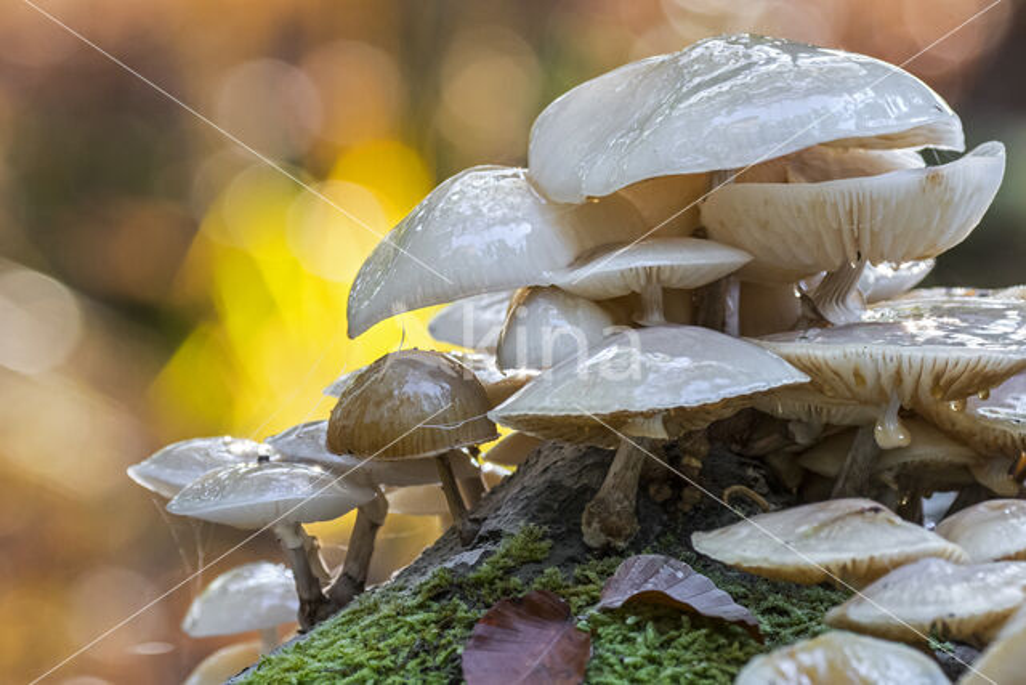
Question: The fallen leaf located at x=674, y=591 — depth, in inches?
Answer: 7.3 inches

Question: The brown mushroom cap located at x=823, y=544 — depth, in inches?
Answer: 6.5 inches

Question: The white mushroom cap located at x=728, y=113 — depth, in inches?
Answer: 7.6 inches

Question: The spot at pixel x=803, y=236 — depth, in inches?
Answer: 8.3 inches

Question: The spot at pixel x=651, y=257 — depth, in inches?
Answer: 7.9 inches

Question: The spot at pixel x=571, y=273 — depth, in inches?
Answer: 8.2 inches

